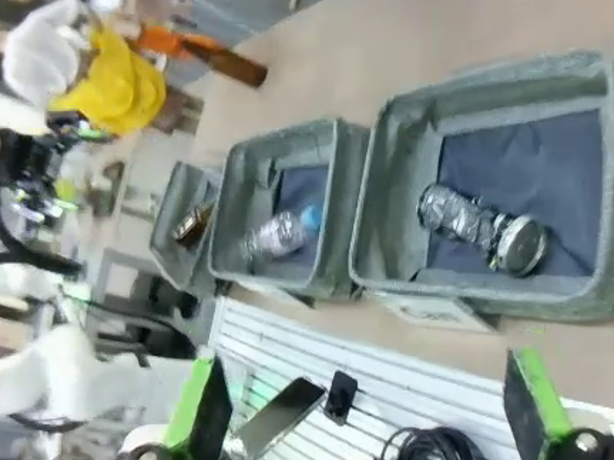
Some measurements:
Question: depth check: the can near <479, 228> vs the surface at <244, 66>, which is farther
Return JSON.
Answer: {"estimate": "surface at <244, 66>"}

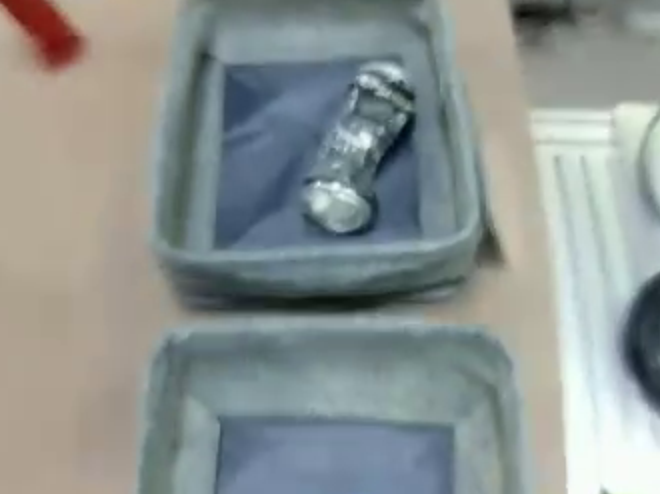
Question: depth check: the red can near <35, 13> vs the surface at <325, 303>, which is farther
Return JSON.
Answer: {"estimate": "red can near <35, 13>"}

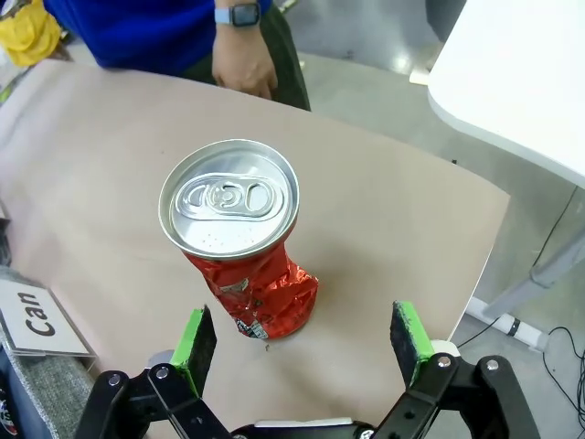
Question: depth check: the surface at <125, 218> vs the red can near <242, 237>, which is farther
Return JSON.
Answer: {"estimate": "surface at <125, 218>"}

